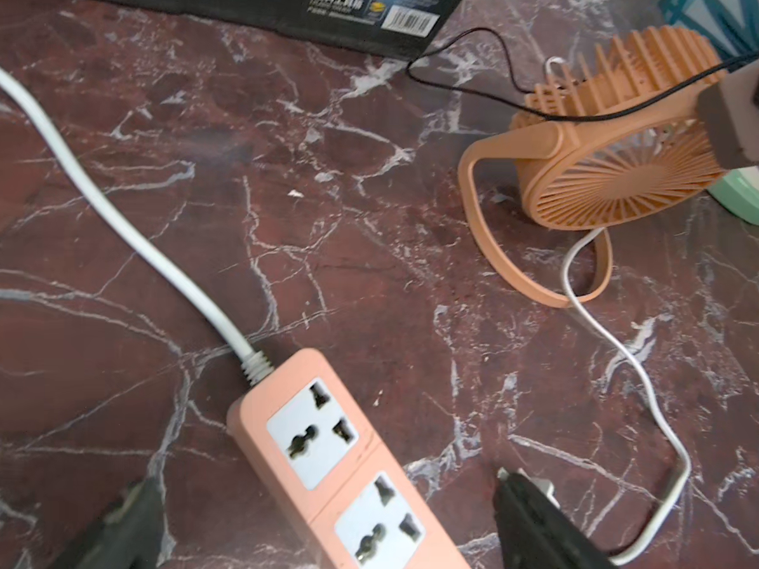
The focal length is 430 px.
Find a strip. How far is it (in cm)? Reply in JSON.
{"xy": [352, 498], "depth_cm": 19.1}
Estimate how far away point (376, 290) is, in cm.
27.4
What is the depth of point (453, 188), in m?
0.336
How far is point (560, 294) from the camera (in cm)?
33.3
